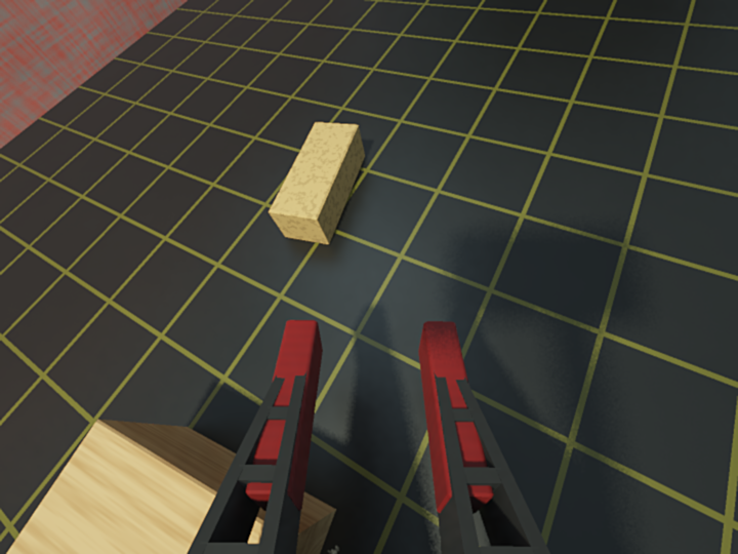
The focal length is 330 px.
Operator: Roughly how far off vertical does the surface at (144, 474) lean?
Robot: Around 90°
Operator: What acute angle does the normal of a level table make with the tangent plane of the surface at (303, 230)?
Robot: Around 0°
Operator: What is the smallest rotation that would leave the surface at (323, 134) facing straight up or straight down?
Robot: Around 0°
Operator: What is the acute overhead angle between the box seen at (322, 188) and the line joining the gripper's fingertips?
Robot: Around 74°
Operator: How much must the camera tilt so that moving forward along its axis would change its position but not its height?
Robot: Around 61°
